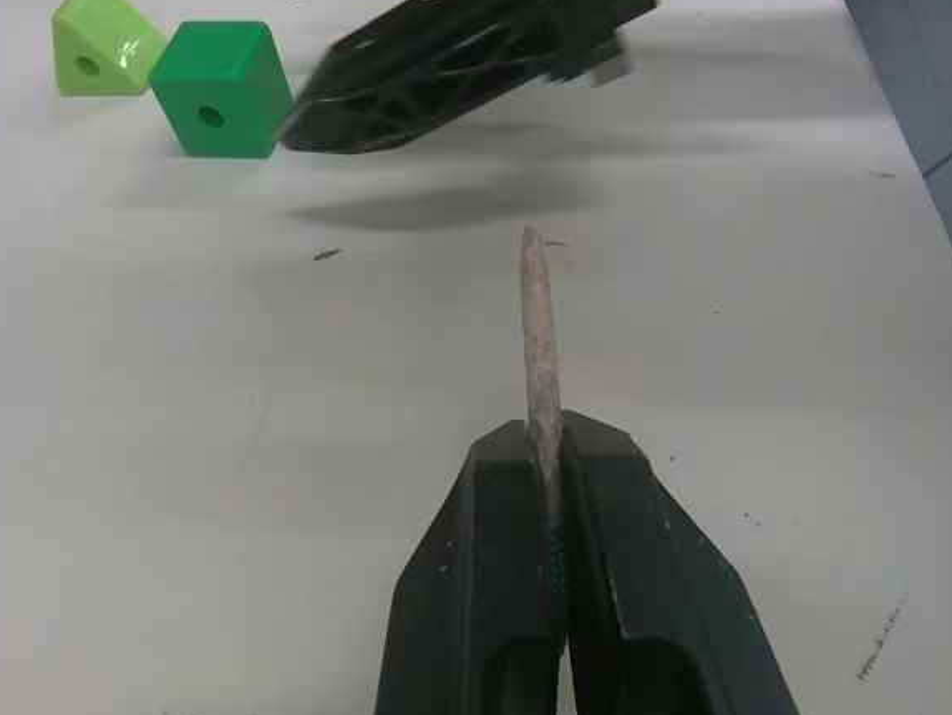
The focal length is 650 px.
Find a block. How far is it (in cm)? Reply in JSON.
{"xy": [221, 85], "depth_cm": 18.2}
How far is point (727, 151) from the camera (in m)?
0.201
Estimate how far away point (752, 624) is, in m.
0.063
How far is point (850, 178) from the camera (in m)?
0.193
